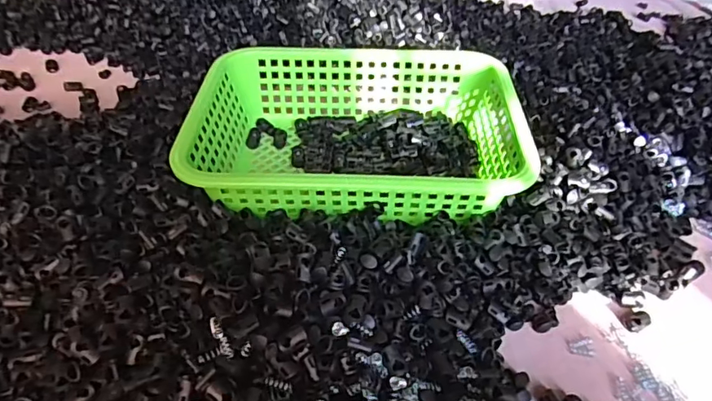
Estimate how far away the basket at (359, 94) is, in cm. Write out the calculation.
Edge pixels: (170, 149), (540, 156)
Actual size ≈ 35.3 cm
Apparent size = √((540 − 170)² + (156 − 149)²) = 370 px
Focal length ≈ 510 px
Depth = focal length × actual size ÷ apparent size = 510 × 35.3 ÷ 370 = 48.7 cm
